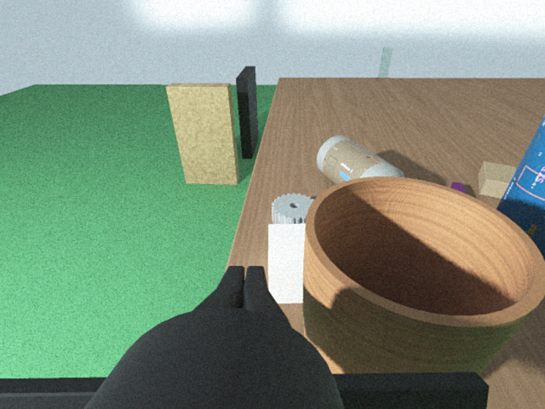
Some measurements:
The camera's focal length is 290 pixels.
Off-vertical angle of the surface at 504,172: 90°
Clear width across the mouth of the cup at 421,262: 3.1 inches
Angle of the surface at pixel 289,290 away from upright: 0°
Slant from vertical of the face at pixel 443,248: 2°
